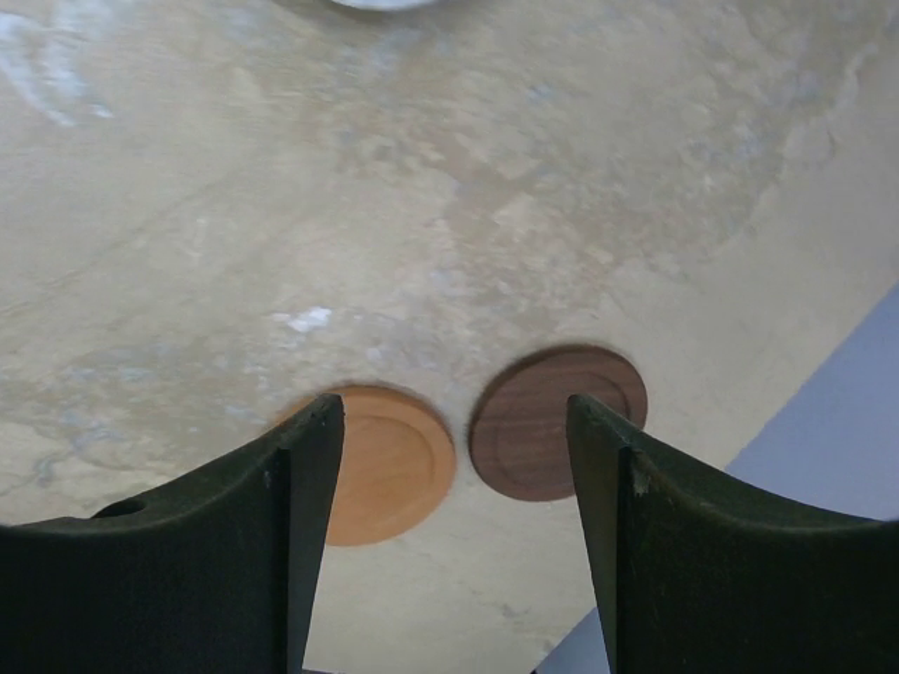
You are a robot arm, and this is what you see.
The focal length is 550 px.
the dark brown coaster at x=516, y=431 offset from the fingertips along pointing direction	1.9 in
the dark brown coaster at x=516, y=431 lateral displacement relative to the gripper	1.1 in to the right
